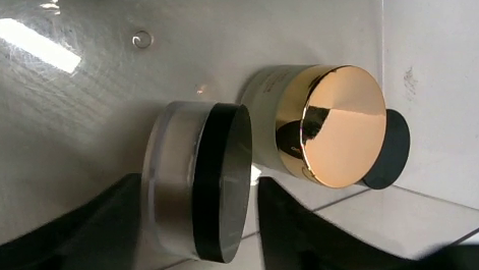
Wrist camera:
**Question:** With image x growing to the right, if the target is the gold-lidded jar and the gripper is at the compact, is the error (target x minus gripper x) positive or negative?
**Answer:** positive

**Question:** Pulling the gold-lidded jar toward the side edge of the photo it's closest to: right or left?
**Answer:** right

